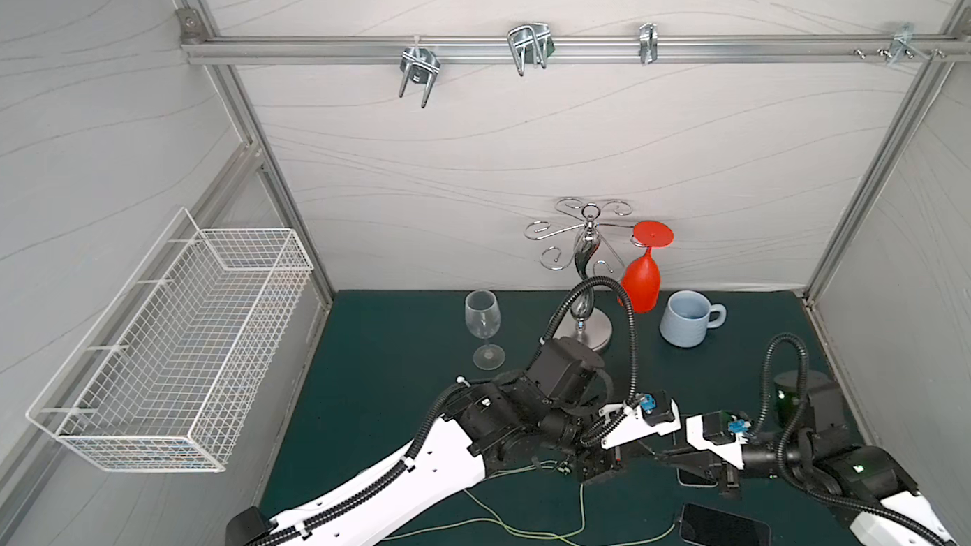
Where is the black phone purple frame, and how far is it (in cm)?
(695, 526), 88.2 cm
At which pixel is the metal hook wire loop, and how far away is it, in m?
(528, 45), 0.788 m
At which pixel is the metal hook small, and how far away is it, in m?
(648, 45), 0.799 m
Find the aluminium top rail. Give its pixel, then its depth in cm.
(201, 49), 78.9 cm
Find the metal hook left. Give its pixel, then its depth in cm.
(418, 64), 81.4 cm
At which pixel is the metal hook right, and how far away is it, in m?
(902, 40), 0.780 m
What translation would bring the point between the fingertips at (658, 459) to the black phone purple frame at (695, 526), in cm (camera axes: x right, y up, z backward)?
10.4, -16.2, -19.6
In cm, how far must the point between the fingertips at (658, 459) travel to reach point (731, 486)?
10.5
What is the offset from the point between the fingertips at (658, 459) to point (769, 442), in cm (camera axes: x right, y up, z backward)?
12.1, 3.6, 6.7
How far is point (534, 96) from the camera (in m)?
0.905
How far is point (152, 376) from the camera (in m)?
0.679
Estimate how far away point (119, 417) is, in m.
0.627
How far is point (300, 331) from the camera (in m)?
1.196
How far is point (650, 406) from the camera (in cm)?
55.7
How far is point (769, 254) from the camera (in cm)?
118.2
